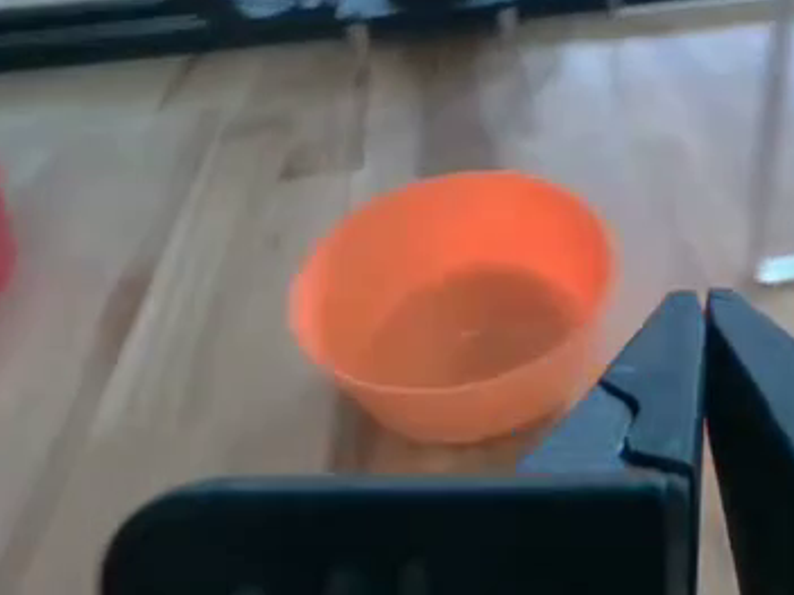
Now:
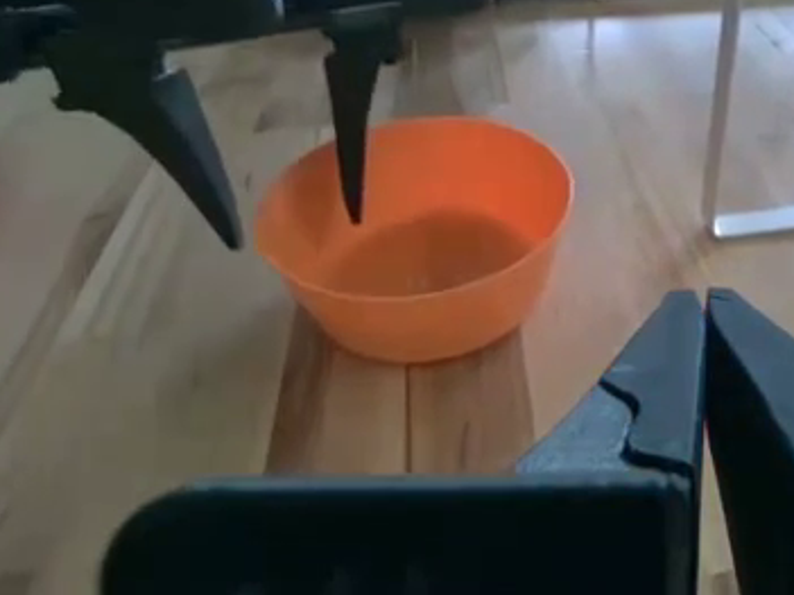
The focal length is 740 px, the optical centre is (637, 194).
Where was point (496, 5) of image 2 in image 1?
[517, 26]
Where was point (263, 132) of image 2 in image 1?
[290, 180]
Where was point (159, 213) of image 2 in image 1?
[192, 273]
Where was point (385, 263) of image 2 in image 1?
[424, 325]
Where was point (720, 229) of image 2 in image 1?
[768, 275]
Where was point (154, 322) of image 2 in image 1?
[192, 400]
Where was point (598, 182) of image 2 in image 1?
[637, 224]
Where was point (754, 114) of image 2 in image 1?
[793, 140]
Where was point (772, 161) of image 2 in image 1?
out of view
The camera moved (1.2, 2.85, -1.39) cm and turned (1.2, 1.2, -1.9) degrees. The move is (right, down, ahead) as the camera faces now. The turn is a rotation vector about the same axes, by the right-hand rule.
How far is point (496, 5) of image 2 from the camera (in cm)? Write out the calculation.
Match in image 1: (517, 26)
Lens distortion: small
Without the rotation = (517, 26) rotated by (-1.2, -1.2, 1.9) degrees = (507, 38)
Parallax in y = 38 - 5 = 33 px
Pixels from centre = 38 - 194 = -156 px
Depth = (focal length * move down - pixels from centre * move ahead) / parallax = (740 * 2.85 - (-156) * (-1.39)) / 33 = (2109 - 216.84) / 33 = 1892.16 / 33 = 57.3 cm
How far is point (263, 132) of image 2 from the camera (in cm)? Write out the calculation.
Match in image 1: (290, 180)
Lens distortion: small
Without the rotation = (290, 180) rotated by (-1.2, -1.2, 1.9) degrees = (271, 184)
Parallax in y = 184 - 132 = 52 px
Pixels from centre = 184 - 194 = -10 px
Depth = (focal length * move down - pixels from centre * move ahead) / parallax = (740 * 2.85 - (-10) * (-1.39)) / 52 = (2109 - 13.9) / 52 = 2095.1 / 52 = 40.3 cm
